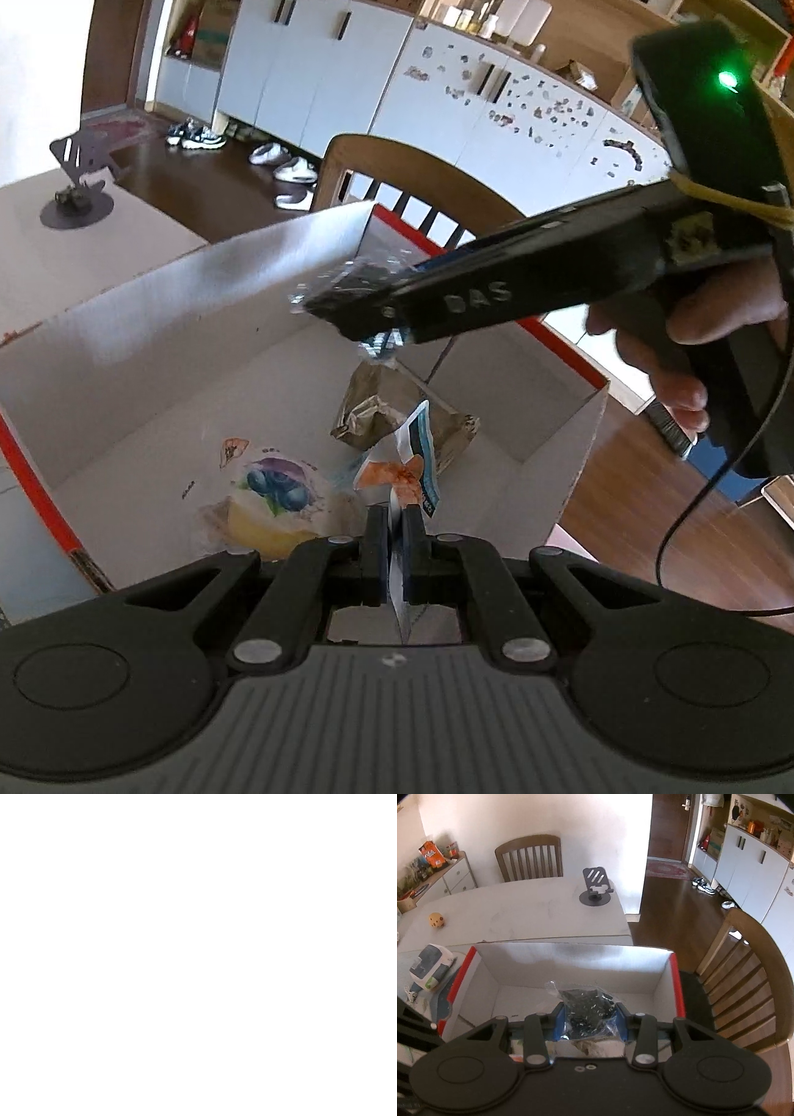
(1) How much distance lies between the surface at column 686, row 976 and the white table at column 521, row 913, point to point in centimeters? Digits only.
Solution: 64.4
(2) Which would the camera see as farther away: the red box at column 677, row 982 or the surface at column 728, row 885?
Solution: surface at column 728, row 885
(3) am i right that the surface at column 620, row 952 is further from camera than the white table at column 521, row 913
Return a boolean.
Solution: False
